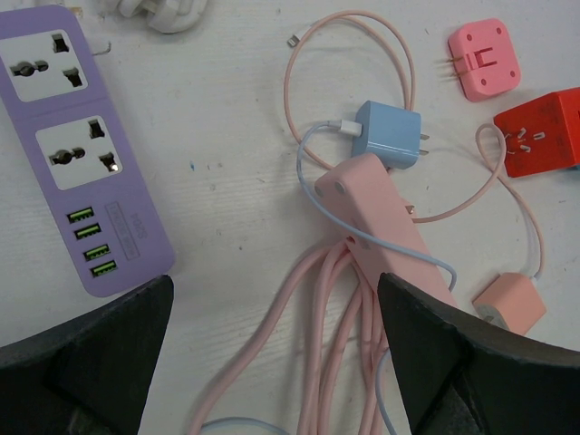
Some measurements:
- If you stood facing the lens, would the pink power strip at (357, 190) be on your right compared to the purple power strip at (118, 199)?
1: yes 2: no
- 2
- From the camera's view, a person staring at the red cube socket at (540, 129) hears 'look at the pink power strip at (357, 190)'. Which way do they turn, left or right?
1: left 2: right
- 1
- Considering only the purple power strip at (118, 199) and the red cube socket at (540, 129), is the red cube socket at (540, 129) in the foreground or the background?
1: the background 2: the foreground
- 1
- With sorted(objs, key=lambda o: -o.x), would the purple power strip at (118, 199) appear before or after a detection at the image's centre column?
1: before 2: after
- 2
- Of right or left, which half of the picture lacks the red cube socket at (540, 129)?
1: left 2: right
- 1
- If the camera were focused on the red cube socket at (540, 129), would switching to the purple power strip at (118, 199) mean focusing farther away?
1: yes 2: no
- 2
